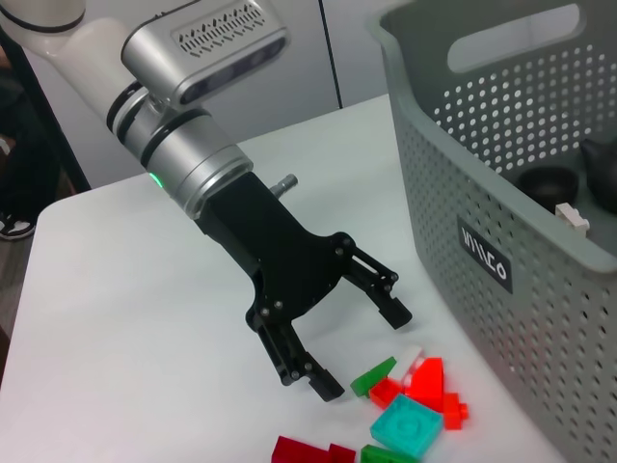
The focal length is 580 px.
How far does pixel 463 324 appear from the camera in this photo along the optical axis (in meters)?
0.39

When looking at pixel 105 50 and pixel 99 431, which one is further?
pixel 99 431

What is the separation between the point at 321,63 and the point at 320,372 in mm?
588

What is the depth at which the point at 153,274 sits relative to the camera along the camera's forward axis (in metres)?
0.55

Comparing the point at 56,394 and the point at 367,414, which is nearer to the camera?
the point at 367,414

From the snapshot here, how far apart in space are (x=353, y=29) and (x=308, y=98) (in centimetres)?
11.5

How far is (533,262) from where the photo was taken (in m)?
0.26

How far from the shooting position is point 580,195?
1.630 feet

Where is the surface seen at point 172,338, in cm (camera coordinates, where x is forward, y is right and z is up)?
(47.3, -11.5, -8.3)

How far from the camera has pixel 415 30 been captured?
411mm

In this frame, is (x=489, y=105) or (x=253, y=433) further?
(x=489, y=105)

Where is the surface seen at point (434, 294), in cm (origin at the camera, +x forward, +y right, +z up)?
(44.4, 9.1, -4.5)

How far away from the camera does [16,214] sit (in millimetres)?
2435

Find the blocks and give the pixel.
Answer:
[410,423]

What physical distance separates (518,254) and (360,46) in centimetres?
63.8

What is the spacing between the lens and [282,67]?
0.83 meters

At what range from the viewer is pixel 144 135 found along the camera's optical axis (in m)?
0.35

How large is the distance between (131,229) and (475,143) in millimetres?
368
